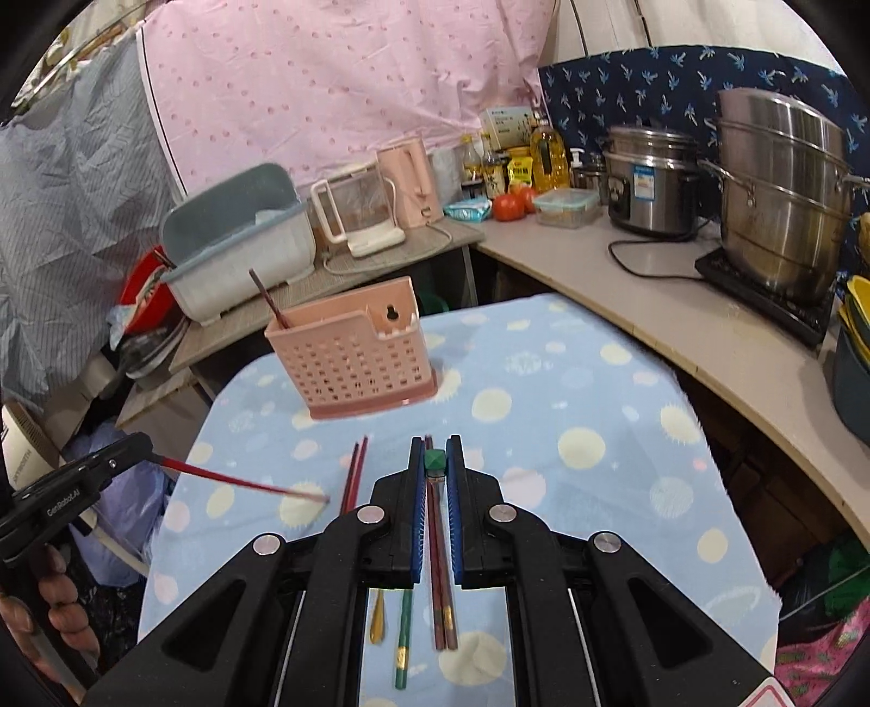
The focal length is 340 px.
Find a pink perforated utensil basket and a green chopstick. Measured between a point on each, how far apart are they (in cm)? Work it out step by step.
Pink perforated utensil basket: at (352, 352), depth ≈ 38.8 cm
Green chopstick: at (403, 649), depth ≈ 20.1 cm
Gap in the image plane ≈ 25.5 cm
Depth gap = 38.8 - 20.1 = 18.7 cm
Distance = sqrt(gap in the image plane^2 + depth gap^2) = sqrt(25.5^2 + 18.7^2) = 31.6 cm
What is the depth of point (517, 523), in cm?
7.2
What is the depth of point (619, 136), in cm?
54.3
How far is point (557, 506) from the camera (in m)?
0.28
